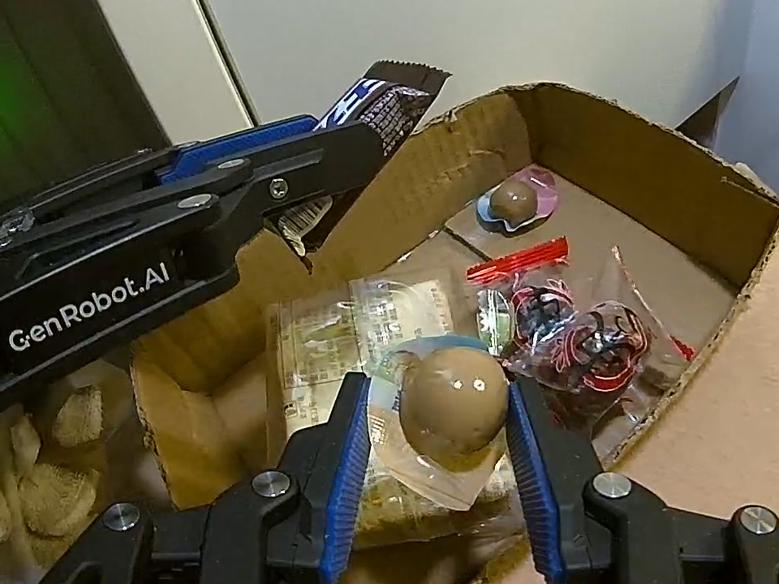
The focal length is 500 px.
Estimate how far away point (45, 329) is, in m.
0.058
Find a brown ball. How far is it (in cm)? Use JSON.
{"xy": [456, 393], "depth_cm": 10.9}
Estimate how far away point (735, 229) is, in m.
0.204
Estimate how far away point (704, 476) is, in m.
0.169
